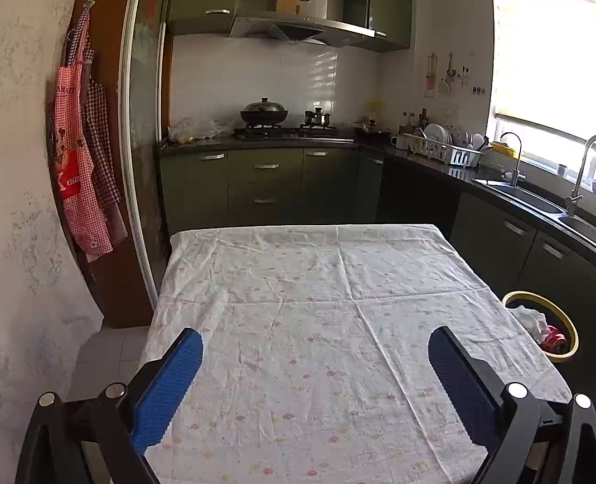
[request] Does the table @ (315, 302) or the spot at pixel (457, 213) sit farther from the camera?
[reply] It's the spot at pixel (457, 213).
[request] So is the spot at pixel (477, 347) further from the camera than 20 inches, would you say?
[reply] no
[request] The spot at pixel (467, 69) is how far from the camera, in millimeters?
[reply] The camera is 1311 millimeters from the spot at pixel (467, 69).
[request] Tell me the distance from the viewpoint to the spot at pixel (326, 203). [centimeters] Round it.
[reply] Roughly 185 centimeters from the viewpoint.
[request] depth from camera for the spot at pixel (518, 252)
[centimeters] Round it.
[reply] 78 centimeters or so.
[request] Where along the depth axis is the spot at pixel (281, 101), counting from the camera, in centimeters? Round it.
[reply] 195 centimeters, roughly.
